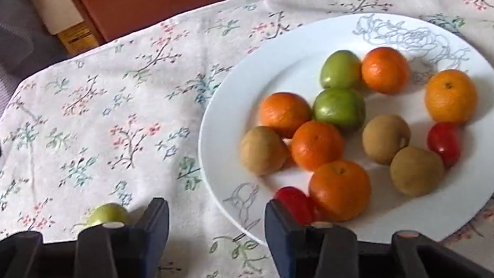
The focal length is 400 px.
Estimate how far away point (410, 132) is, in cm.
20.3
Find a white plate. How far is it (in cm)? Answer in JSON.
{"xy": [289, 63], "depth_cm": 29.7}
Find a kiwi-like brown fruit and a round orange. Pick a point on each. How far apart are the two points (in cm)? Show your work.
Kiwi-like brown fruit: at (416, 169), depth ~ 18.0 cm
Round orange: at (339, 185), depth ~ 18.7 cm
Difference in the image plane ~ 4.1 cm
Depth difference = 18.7 - 18.0 = 0.7 cm
Total distance = sqrt(difference in the image plane**2 + depth difference**2) = sqrt(4.1**2 + 0.7**2) = 4.2 cm
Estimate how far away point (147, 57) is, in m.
0.393
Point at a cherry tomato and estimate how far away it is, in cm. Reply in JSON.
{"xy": [442, 139], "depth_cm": 19.1}
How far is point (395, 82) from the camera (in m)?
0.230
